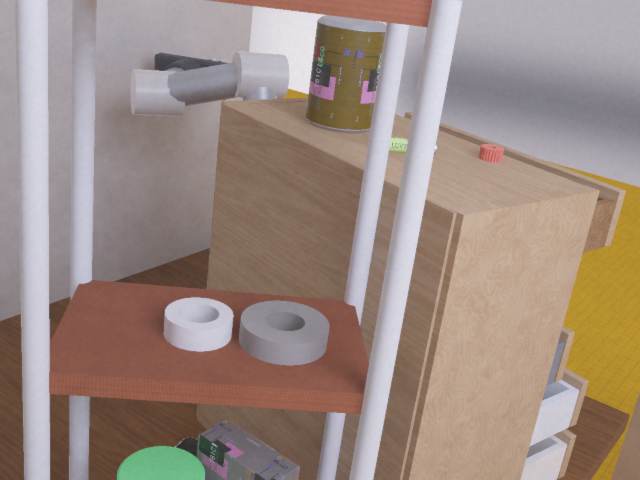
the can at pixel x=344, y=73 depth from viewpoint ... 31.1 inches.
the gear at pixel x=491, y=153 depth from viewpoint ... 30.7 inches.
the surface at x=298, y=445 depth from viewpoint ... 33.4 inches.
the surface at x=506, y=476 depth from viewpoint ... 33.0 inches.
